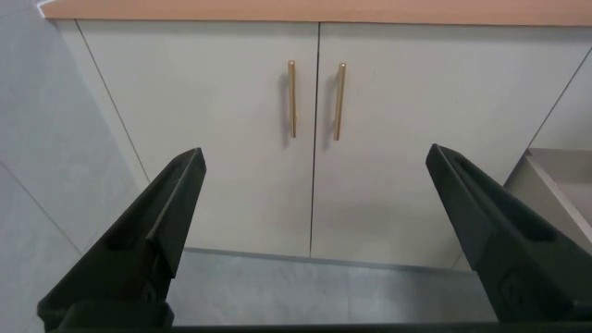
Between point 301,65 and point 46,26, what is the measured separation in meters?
0.432

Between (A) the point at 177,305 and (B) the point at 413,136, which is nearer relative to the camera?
(B) the point at 413,136

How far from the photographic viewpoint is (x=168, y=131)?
62.7 cm

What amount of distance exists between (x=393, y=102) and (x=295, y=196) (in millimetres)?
316

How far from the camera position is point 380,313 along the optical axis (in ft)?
2.865

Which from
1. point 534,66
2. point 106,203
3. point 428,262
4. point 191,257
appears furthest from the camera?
point 191,257

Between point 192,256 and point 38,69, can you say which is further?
point 192,256

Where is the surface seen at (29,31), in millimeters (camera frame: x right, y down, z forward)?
(-423, -221, 468)

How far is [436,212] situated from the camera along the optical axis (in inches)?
27.82

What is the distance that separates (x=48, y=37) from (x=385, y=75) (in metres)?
0.572

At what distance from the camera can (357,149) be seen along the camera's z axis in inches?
24.00

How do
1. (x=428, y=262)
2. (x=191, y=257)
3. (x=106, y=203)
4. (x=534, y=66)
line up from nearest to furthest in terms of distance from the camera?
1. (x=534, y=66)
2. (x=106, y=203)
3. (x=428, y=262)
4. (x=191, y=257)

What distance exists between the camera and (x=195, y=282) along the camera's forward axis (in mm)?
940

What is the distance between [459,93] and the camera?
508mm

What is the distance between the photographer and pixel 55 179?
52.8 cm

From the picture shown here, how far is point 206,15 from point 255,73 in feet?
0.384

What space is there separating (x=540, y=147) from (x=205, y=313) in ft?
3.042

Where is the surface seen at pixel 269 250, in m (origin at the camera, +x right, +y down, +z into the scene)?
(-0.074, 0.236, 0.881)

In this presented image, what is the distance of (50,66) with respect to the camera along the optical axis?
50.3 cm

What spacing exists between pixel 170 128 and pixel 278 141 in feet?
0.746

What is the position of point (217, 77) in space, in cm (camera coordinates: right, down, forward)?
(-13.8, -16.7, 53.4)

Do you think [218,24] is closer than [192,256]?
Yes

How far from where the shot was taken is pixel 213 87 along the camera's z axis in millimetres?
549
